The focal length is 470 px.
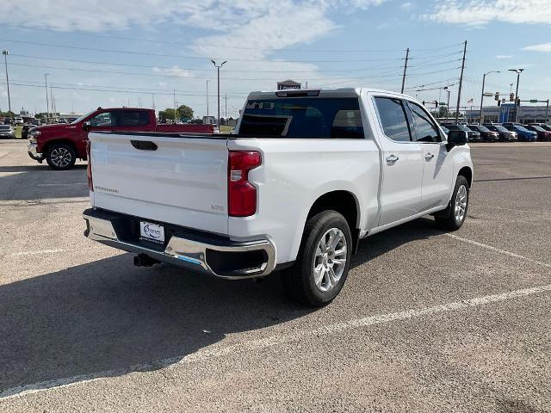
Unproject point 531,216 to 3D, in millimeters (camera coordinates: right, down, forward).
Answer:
(4493, 174, 8188)

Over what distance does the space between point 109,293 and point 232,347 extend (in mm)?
1593

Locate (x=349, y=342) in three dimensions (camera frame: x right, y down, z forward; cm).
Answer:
(56, 102, 350)

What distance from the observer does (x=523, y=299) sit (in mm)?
4352

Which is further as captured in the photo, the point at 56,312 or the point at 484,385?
the point at 56,312

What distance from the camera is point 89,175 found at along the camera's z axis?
441 centimetres

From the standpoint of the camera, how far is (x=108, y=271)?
5.00 metres

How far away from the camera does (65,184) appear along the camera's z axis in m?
11.0

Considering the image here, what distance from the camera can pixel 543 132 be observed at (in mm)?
49875

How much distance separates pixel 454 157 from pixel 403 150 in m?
1.77

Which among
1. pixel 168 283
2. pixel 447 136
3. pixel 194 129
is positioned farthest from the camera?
pixel 194 129

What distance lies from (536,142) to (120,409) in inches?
2084

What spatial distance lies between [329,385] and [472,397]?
86cm

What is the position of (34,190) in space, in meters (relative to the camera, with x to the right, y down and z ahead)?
(-5.22, -0.34, 10.09)

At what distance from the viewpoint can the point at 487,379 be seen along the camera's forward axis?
9.96 feet

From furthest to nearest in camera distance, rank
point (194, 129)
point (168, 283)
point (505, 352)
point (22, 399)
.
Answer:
point (194, 129), point (168, 283), point (505, 352), point (22, 399)

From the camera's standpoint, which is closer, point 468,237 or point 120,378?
point 120,378

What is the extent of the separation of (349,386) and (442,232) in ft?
14.9

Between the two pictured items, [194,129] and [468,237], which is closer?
[468,237]

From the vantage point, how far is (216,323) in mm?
3803

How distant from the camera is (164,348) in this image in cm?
338

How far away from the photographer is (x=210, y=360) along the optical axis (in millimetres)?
3227

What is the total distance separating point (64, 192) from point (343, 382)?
8585mm
